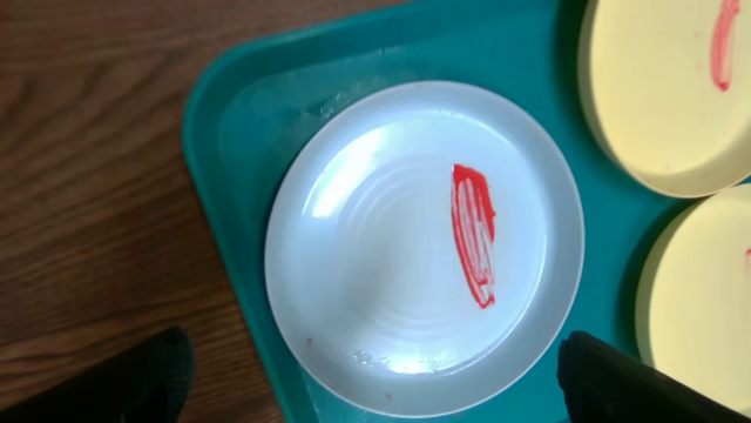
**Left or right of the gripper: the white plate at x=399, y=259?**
right

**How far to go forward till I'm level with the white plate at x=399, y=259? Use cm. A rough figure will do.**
about 12 centimeters

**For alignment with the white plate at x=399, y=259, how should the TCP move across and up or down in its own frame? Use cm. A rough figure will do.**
right by 1 centimeter, down by 5 centimeters

